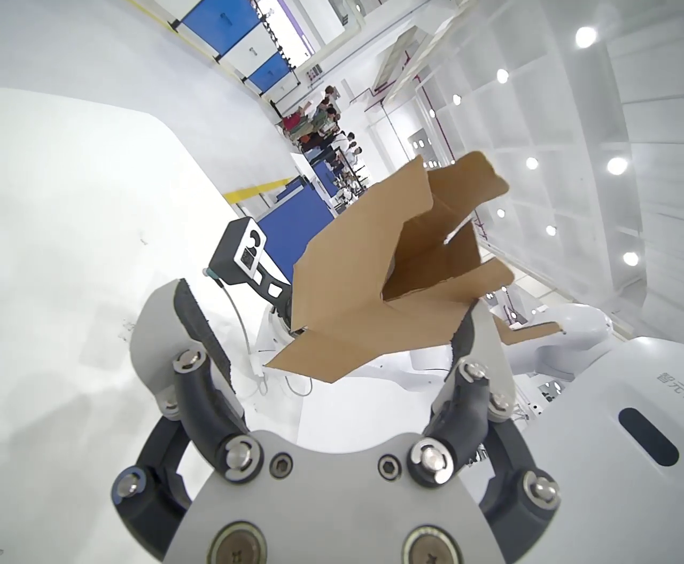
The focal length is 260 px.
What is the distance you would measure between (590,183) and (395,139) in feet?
14.181

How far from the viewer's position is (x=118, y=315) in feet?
0.851

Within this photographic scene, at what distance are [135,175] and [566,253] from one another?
21.790 ft

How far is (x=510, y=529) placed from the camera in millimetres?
54

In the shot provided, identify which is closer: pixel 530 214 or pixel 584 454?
pixel 584 454

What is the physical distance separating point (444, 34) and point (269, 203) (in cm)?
552.5

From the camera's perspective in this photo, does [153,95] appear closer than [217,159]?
Yes

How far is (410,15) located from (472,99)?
2.021m

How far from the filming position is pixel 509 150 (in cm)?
491.2

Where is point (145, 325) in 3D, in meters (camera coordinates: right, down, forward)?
(-0.061, 0.012, 0.081)

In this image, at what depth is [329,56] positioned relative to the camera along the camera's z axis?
512.4cm

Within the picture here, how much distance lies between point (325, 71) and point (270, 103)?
1557 millimetres

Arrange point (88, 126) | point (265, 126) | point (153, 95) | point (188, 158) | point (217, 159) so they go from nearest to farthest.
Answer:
1. point (88, 126)
2. point (188, 158)
3. point (153, 95)
4. point (217, 159)
5. point (265, 126)

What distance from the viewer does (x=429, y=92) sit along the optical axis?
619.6cm

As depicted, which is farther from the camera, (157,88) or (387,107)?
(387,107)

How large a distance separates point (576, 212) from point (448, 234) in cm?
594.2

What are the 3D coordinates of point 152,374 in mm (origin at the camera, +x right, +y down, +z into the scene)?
(-57, 27, 79)

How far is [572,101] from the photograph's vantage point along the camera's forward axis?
11.142 ft

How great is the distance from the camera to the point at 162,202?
40.1 cm

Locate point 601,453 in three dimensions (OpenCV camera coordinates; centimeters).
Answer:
(30.3, 18.5, 25.5)

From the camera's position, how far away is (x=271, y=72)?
16.690 ft

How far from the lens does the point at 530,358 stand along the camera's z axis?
0.469 meters

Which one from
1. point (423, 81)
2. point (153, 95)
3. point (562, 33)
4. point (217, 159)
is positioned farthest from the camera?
point (423, 81)
